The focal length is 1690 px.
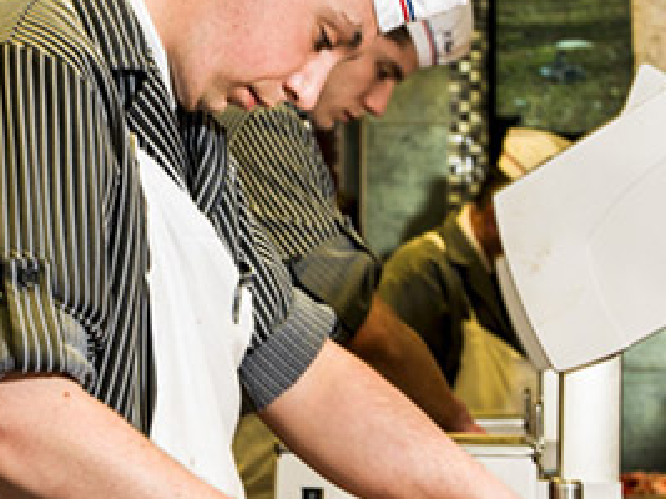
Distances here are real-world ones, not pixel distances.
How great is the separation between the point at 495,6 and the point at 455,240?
1004 millimetres

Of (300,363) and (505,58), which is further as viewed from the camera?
(505,58)

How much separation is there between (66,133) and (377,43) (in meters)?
2.04

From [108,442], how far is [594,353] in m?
1.11

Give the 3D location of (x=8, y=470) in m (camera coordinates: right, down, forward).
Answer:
(-0.32, 0.22, 1.62)

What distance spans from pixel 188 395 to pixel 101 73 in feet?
1.51

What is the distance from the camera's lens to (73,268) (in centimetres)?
168

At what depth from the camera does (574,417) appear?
3.14 meters

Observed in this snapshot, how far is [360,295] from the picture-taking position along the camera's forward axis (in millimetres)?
3622

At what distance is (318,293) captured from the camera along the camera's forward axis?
3.56 m

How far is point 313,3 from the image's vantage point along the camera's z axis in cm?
204

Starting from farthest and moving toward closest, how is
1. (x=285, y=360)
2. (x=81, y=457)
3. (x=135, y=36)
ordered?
1. (x=285, y=360)
2. (x=135, y=36)
3. (x=81, y=457)

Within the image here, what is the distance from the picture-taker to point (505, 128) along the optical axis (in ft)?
20.6

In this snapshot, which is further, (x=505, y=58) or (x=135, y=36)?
(x=505, y=58)

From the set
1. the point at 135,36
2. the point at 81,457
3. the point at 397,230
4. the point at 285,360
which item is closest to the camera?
the point at 81,457

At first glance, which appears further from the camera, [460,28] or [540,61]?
[540,61]

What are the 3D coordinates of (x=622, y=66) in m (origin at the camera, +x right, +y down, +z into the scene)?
(1.06, -0.68, 6.44)

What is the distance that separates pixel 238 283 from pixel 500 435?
1.09 meters

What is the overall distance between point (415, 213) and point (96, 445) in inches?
166

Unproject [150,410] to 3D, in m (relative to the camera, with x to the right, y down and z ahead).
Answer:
(-0.21, 0.19, 1.98)

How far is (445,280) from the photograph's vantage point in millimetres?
5298

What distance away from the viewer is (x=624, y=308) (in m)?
2.55

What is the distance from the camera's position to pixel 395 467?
8.22 ft
